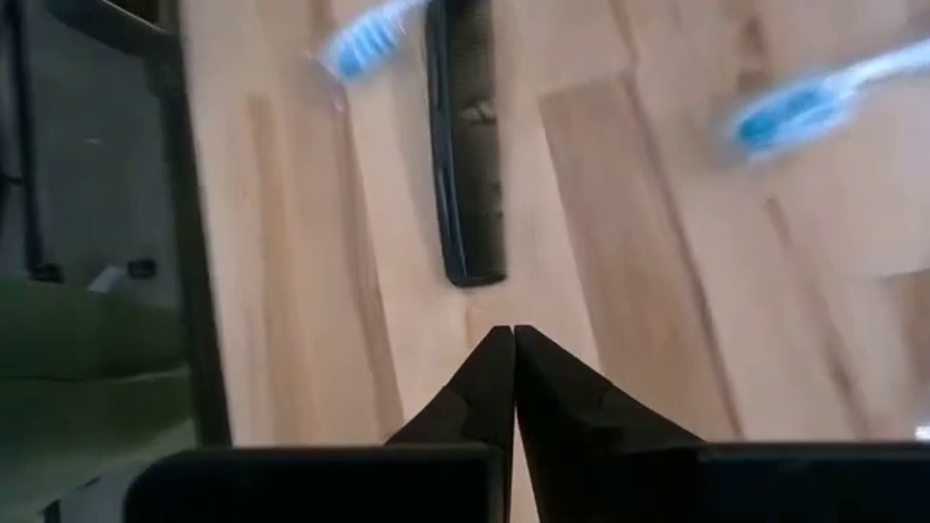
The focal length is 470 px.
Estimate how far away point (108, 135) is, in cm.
120.7
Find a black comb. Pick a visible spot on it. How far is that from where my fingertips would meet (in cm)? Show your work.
Where the fingertips would meet: at (519, 341), depth: about 10.9 cm
Black comb: at (465, 146), depth: about 19.8 cm
Ahead = object depth - fingertip depth = 19.8 - 10.9 = 8.9 cm
Right of the fingertips: about -1.4 cm
Down from the fingertips: about -6.7 cm
Straight-line distance = sqrt(ahead^2 + right^2 + down^2) = sqrt(8.9^2 + (-1.4)^2 + (-6.7)^2) = 11.2 cm
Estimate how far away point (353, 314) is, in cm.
21.8
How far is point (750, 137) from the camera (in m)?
0.164
